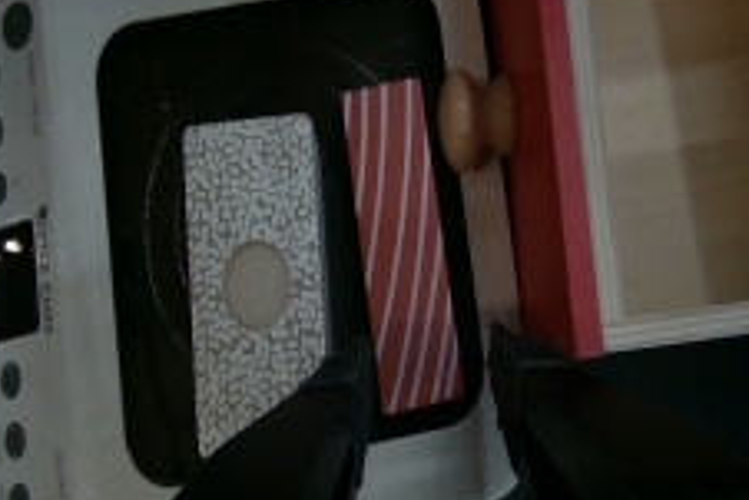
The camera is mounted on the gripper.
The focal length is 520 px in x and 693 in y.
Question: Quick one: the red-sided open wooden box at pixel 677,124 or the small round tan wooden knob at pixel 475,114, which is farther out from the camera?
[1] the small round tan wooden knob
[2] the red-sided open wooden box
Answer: 2

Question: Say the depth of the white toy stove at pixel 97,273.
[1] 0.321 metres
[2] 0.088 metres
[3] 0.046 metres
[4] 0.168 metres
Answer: 4

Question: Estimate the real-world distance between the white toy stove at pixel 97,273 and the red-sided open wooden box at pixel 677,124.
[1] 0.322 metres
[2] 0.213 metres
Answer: 2

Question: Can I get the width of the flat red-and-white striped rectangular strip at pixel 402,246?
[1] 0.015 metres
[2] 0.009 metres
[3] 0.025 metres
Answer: 3

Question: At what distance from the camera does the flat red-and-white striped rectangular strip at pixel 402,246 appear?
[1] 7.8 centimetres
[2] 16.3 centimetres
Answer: 2

